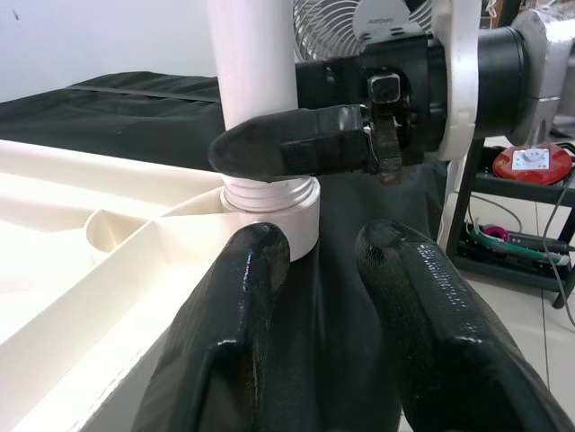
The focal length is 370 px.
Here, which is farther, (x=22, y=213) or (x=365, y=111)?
(x=22, y=213)

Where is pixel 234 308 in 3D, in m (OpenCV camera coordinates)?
(-0.010, 0.016, 0.061)

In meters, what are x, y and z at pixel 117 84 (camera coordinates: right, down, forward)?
(-0.262, -0.196, 0.540)

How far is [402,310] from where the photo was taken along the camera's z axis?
0.067m

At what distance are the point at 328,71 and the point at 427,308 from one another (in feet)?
0.422

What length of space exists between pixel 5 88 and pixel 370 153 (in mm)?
580

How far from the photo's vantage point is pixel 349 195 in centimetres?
23.6

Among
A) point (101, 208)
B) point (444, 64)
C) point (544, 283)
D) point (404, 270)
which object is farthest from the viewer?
point (544, 283)

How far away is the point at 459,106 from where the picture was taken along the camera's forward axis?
132mm

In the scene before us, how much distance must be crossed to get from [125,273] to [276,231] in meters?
0.079

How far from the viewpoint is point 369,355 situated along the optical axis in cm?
14.5

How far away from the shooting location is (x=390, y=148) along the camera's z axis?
0.429 ft

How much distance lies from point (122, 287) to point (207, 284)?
90 mm

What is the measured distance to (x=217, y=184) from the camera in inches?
7.83

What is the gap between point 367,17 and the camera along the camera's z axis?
464 mm

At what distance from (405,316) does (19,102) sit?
59.9 cm

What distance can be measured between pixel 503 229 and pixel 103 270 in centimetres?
100.0

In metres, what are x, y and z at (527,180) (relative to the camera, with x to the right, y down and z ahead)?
(0.544, -0.080, 0.832)

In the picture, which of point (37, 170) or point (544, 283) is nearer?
point (37, 170)

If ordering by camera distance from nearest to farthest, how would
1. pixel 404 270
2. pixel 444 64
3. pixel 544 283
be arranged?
1. pixel 404 270
2. pixel 444 64
3. pixel 544 283

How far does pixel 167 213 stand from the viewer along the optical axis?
6.47 inches

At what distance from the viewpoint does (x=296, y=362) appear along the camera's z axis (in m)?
0.142

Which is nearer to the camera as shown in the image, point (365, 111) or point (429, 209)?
point (365, 111)
